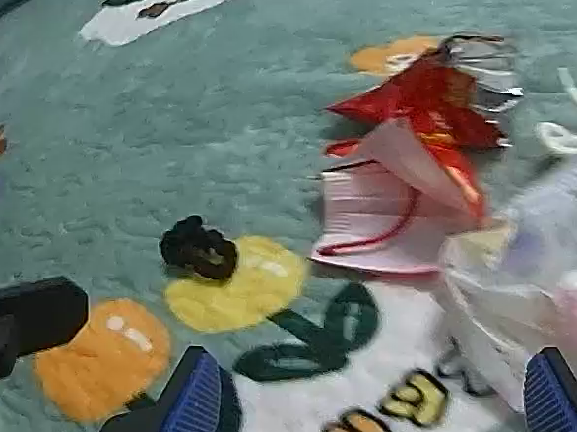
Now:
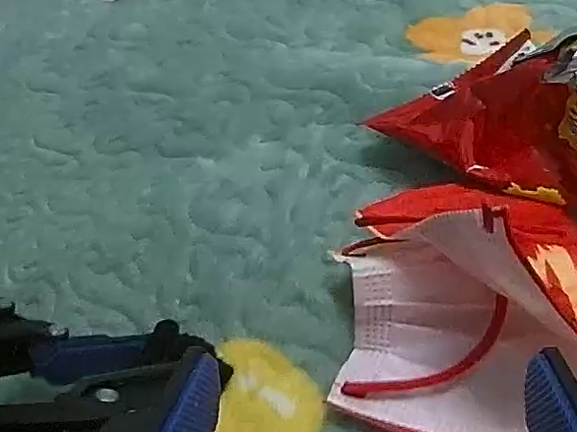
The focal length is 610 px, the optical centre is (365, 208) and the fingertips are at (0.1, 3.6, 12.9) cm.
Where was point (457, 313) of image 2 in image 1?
[391, 202]
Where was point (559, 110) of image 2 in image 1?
[445, 85]
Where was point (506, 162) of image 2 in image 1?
[415, 121]
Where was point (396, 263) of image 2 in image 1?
[352, 174]
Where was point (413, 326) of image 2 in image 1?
[362, 214]
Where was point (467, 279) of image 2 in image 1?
[396, 181]
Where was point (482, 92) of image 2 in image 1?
[399, 81]
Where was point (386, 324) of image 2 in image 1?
[345, 214]
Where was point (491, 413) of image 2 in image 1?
[414, 255]
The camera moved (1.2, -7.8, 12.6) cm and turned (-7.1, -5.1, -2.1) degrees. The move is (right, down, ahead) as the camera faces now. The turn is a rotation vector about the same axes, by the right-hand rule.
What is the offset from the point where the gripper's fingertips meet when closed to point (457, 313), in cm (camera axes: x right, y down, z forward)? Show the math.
Same point in image 1: (391, 202)
Lens distortion: small
With the camera's turn undone = (391, 202) rotated by (7.1, 5.1, 2.1) degrees = (448, 128)
Shift in y = 128 - 313 = -185 px
Pixels from centre = 128 - 208 = -80 px
Depth = (focal length * move down - pixels from centre * move ahead) / shift = (610 * (-7.8) - (-80) * 12.6) / (-185) = (-4758 - (-1008)) / (-185) = -3750 / (-185) = 20.3 cm
Right of the camera = (x - centre x) * depth / focal length = (457 - 365) * 20.3 / 610 = 3.1 cm
Down from the camera = (y - centre y) * depth / focal length = (313 - 208) * 20.3 / 610 = 3.5 cm
From the fingertips = (right, down, depth) - fingertips = (3.1, 3.5, 20.3) - (0.1, 3.6, 12.9) = (3.0, -0.1, 7.4) cm
Between the fingers? no
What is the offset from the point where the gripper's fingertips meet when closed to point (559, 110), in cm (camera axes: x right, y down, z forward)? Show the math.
Same point in image 1: (445, 85)
Lens distortion: small
With the camera's turn undone = (445, 85) rotated by (7.1, 5.1, 2.1) degrees = (511, 5)
Shift in y = 5 - 110 = -105 px
Pixels from centre = 5 - 208 = -203 px
Depth = (focal length * move down - pixels from centre * move ahead) / shift = (610 * (-7.8) - (-203) * 12.6) / (-105) = (-4758 - (-2557.8)) / (-105) = -2200.2 / (-105) = 21.0 cm
Right of the camera: about 7.0 cm
Down from the camera: about -3.5 cm
From the fingertips = (right, down, depth) - fingertips = (7.0, -3.5, 21.0) - (0.1, 3.6, 12.9) = (6.9, -7.1, 8.1) cm
Between the fingers? no
